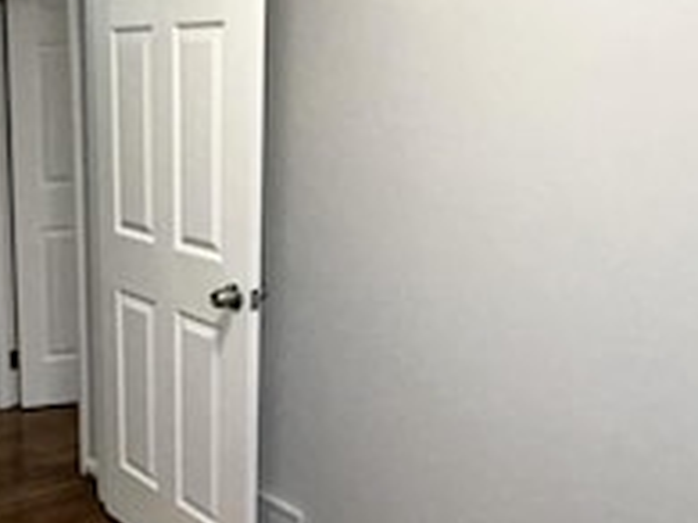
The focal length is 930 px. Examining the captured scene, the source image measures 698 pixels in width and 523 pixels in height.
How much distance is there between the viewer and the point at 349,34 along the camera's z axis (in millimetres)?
2409

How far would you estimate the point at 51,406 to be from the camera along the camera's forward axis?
12.8ft

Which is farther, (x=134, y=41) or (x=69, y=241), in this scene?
(x=69, y=241)

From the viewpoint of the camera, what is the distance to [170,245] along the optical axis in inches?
99.1

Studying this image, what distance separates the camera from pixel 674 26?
189cm

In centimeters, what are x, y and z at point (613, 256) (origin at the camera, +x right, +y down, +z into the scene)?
(50, -1, 203)

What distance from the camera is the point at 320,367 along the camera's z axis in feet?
8.65

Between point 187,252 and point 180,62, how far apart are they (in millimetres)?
498

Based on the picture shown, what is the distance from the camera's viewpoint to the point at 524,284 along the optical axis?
7.12 ft

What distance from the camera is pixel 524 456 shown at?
2223 mm

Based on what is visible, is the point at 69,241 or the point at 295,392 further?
the point at 69,241

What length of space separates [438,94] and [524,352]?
0.62m

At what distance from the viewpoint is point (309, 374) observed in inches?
105

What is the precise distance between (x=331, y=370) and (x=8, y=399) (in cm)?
189

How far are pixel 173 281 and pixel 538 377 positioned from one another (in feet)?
3.20

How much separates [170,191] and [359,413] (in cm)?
79

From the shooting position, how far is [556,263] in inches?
83.1

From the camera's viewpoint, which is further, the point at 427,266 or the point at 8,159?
the point at 8,159

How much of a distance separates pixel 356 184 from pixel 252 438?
2.32ft

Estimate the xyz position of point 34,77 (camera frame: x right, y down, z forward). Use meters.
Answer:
(-1.28, -0.75, 3.57)

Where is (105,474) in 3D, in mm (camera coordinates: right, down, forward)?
(-821, 710, 2965)
